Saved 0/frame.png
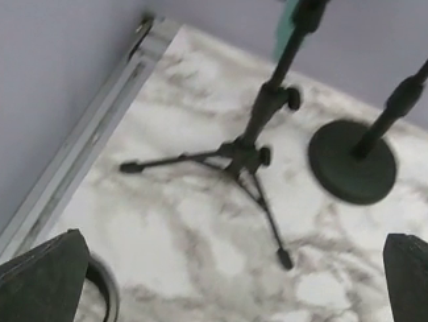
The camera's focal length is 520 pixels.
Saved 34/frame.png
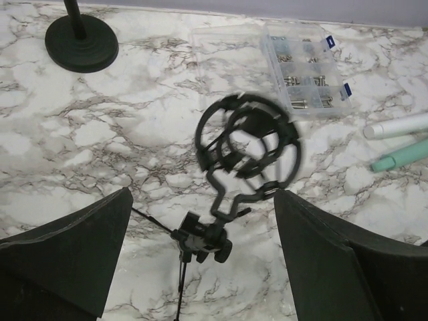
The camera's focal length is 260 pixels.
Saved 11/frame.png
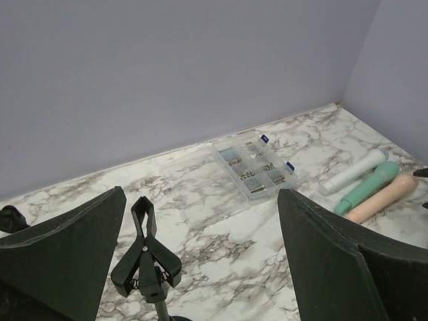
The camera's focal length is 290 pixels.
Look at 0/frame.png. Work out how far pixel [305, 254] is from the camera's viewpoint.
Around 0.528 m.
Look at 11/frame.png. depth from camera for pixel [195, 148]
Around 0.786 m.
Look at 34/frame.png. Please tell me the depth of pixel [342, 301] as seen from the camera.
Around 0.074 m.
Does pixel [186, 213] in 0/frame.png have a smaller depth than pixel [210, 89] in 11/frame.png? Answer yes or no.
Yes.
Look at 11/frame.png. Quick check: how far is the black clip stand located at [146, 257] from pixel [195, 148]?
Around 0.577 m.
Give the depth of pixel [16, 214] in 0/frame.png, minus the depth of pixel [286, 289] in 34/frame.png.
0.123 m.
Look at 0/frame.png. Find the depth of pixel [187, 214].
Around 0.526 m.
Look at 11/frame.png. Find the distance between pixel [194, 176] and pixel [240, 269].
Around 0.256 m.
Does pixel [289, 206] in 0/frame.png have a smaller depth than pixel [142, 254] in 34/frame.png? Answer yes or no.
No.
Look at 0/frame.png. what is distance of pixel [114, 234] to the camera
Around 0.502 m.
